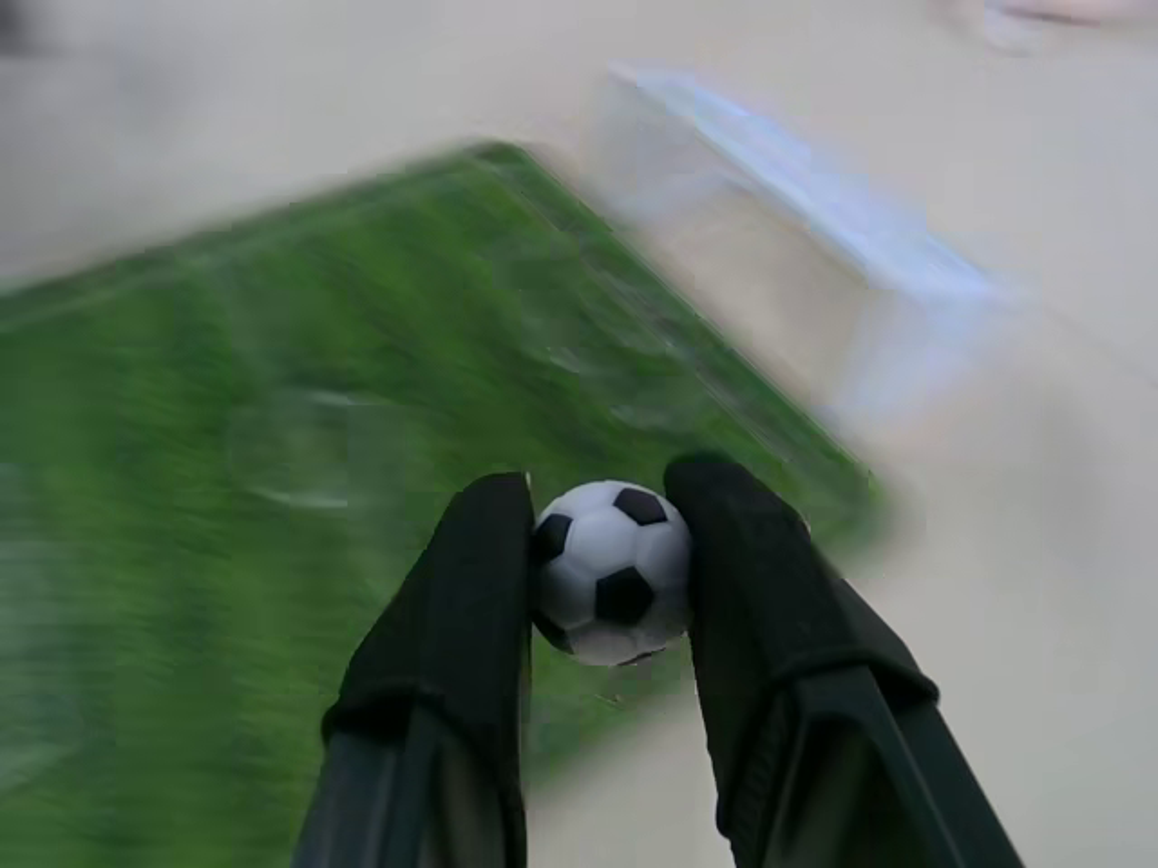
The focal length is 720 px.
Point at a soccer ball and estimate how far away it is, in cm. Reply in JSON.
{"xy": [612, 543], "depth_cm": 8.1}
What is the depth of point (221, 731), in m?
0.149
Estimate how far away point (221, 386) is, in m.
0.203
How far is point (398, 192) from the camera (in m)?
0.261
